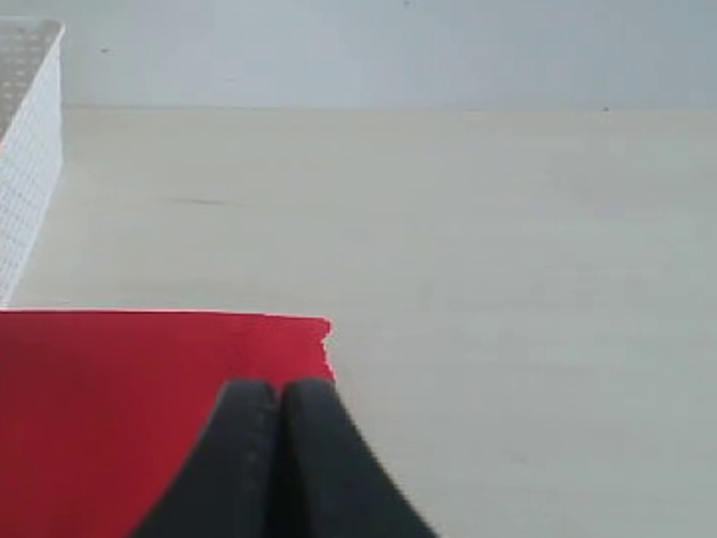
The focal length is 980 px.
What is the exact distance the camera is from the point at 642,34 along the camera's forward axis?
2.251ft

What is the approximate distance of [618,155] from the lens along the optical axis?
66.0 cm

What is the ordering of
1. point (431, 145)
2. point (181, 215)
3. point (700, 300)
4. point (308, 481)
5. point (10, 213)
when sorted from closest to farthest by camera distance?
point (308, 481) → point (10, 213) → point (700, 300) → point (181, 215) → point (431, 145)

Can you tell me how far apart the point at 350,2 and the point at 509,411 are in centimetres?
33.1

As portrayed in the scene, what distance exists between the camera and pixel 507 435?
430 millimetres

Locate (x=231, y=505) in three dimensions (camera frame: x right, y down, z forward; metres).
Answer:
(-0.011, 0.021, 0.088)

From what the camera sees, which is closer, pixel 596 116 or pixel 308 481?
pixel 308 481

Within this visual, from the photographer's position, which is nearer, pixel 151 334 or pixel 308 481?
pixel 308 481

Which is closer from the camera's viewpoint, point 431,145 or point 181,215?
point 181,215

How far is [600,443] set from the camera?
0.430 meters

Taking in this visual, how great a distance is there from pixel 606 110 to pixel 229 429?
661 mm

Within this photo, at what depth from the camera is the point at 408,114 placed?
70.3 cm

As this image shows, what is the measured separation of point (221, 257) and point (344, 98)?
216 mm

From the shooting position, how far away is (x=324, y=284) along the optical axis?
1.690 feet

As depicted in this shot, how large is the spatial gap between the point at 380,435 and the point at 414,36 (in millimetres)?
343

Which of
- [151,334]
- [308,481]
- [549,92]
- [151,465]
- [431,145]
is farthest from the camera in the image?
[549,92]

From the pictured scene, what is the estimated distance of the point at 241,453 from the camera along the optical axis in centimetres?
9.7

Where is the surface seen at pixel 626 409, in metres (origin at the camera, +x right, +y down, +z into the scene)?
(0.116, 0.060, 0.449)

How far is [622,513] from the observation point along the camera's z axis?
398 millimetres

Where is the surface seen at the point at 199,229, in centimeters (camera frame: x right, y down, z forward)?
(-9.0, -2.2, 55.2)

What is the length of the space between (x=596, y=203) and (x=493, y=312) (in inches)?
5.53

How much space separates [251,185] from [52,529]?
28.7cm

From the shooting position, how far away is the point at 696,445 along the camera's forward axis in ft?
1.420
